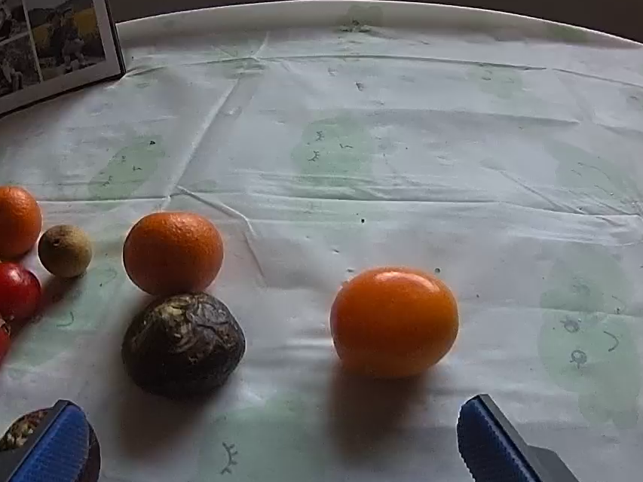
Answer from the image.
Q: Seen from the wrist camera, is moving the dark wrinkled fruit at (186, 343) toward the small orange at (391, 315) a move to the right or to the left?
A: right
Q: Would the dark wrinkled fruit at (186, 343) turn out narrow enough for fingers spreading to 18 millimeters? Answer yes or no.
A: no
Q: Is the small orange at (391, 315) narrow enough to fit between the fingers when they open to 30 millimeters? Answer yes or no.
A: no
